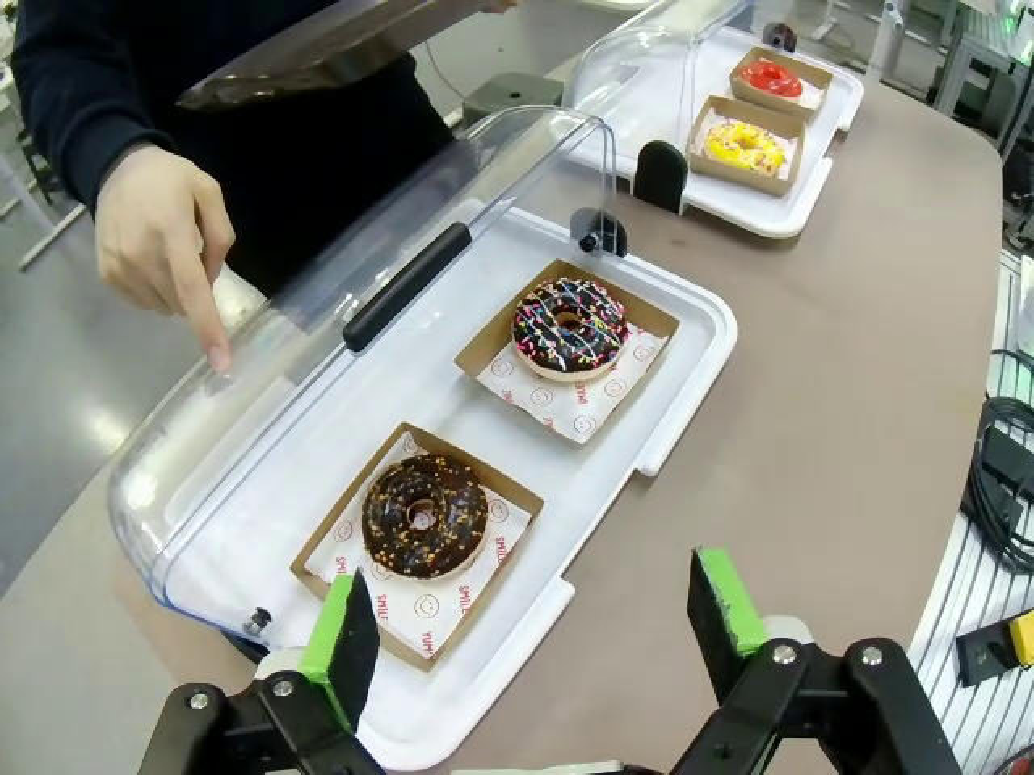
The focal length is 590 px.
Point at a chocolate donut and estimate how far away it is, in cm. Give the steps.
Position in the image: (440, 485)
Edge pixels: (424, 456), (424, 577)
Apparent size = 577 − 456 = 121 px
Physical size ≈ 8.7 cm
Depth = focal length × physical size / apparent size = 590 × 8.7 / 121 = 42.4 cm
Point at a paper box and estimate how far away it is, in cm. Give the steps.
Position in the image: (422, 614)
Edge pixels: (346, 487), (490, 592)
Apparent size = √((490 − 346)² + (592 − 487)²) = 178 px
Physical size ≈ 13.1 cm
Depth = focal length × physical size / apparent size = 590 × 13.1 / 178 = 43.4 cm
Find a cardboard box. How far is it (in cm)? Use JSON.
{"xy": [784, 125], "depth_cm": 62.4}
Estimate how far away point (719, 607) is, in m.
0.108
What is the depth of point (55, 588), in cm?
124.4
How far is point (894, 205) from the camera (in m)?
0.581
